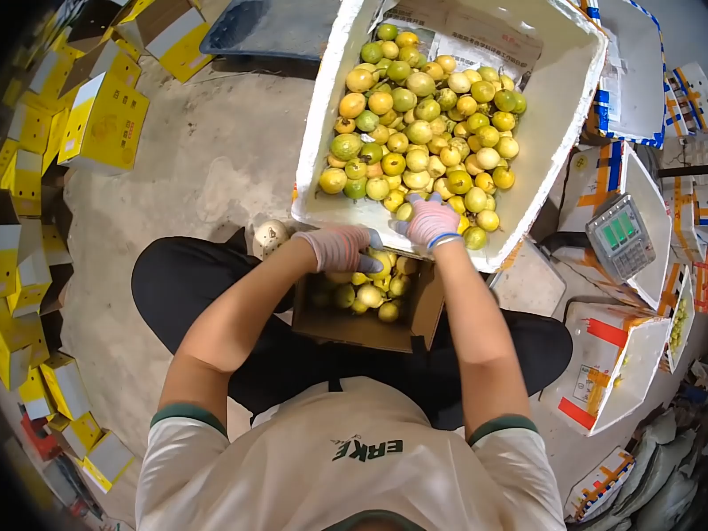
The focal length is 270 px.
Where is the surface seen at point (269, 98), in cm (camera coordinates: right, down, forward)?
(-26.4, -49.5, 67.1)

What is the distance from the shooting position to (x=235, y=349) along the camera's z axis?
30.0 cm

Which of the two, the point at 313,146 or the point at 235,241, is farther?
the point at 235,241

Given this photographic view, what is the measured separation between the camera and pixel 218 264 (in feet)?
1.19

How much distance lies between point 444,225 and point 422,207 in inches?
2.63

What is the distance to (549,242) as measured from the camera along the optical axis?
704 millimetres

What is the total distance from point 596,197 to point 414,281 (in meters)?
0.66

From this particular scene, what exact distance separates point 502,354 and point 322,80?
46.4cm

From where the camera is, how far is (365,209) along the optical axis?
1.805 feet

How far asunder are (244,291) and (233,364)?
0.312 ft

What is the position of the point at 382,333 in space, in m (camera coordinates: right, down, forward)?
(0.059, 0.143, 0.551)

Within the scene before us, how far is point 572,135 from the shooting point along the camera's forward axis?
1.046 feet

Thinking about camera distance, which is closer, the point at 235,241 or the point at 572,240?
the point at 235,241

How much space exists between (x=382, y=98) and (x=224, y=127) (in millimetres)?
515

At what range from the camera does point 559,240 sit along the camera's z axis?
67.0 centimetres

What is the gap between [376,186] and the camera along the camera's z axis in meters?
0.52

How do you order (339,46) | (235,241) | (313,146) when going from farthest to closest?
1. (235,241)
2. (313,146)
3. (339,46)

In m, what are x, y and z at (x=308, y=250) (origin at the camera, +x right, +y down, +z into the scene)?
(-0.055, -0.018, 0.325)

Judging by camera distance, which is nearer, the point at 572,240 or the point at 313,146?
the point at 313,146

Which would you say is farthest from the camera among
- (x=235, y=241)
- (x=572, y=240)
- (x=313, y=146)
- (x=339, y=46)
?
(x=572, y=240)

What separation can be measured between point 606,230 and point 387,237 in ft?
1.75

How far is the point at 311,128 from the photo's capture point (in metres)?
0.39

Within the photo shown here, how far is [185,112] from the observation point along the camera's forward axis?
0.65 m
